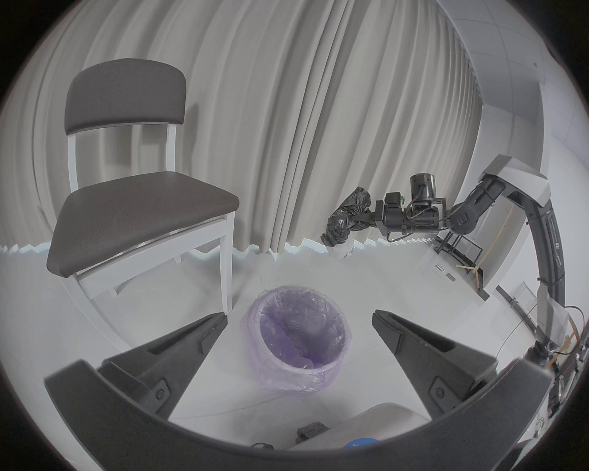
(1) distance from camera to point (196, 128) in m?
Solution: Maybe 0.486 metres.
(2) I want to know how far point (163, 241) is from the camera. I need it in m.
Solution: 0.230 metres, roughly.
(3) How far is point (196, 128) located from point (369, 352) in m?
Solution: Straight line: 1.132 metres.
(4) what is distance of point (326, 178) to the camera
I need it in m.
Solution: Close to 0.879 metres.
